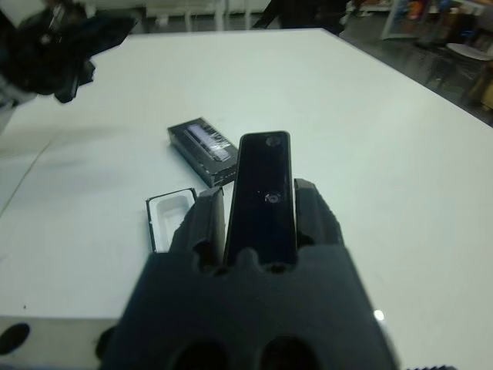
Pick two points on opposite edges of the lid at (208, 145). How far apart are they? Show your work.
Physical size ≈ 6.0 cm
Opposite edges: (189, 164), (222, 134)
Apparent size = √((222 - 189)² + (164 - 134)²) = 45 px
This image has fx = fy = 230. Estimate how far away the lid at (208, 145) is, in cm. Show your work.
Depth = focal length × physical size / apparent size = 230 × 6.0 / 45 = 30.7 cm
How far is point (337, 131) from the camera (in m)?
0.371
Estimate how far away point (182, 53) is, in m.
0.569
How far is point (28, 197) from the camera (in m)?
0.257
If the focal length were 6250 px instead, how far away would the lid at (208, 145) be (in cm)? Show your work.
Depth = focal length × physical size / apparent size = 6250 × 6.0 / 45 = 833.3 cm
